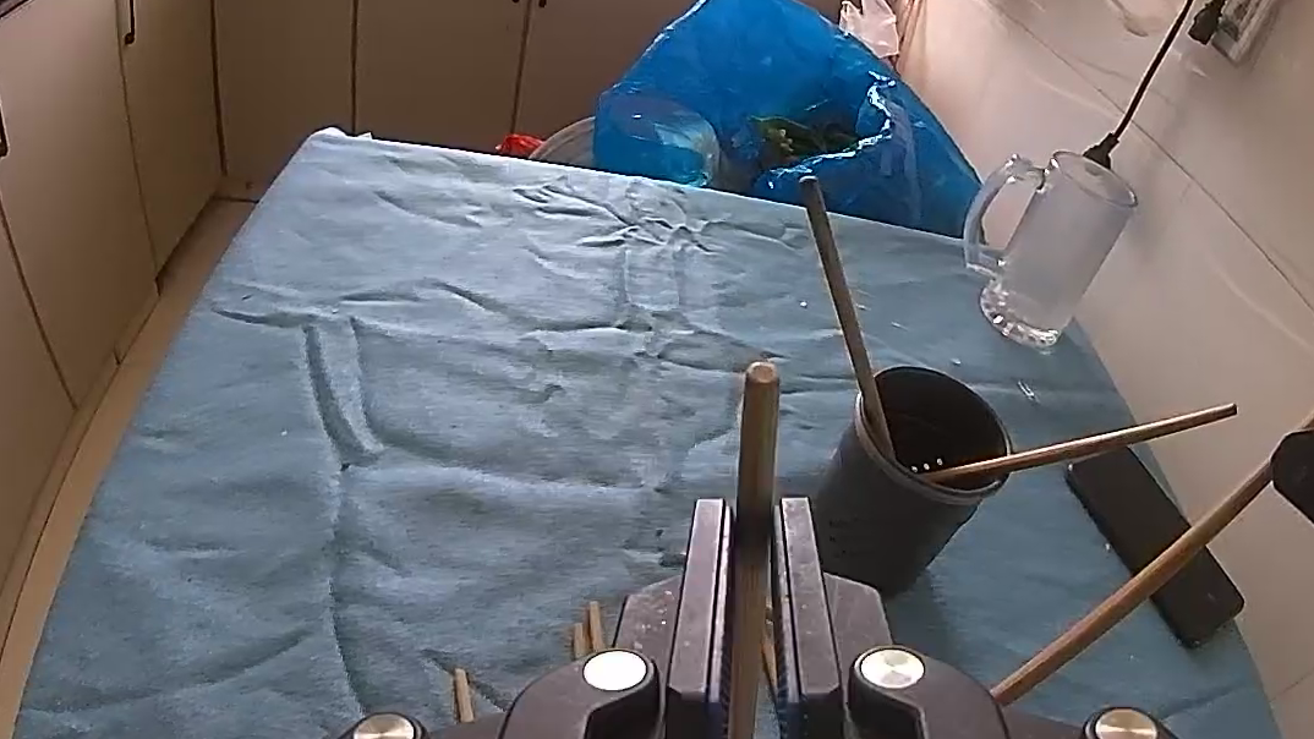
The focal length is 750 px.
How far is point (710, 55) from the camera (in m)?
0.816
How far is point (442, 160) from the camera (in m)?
0.575
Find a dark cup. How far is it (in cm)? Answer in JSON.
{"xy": [885, 521], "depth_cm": 34.1}
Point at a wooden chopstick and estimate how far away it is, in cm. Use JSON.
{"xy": [810, 190], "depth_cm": 29.1}
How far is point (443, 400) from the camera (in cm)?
39.8
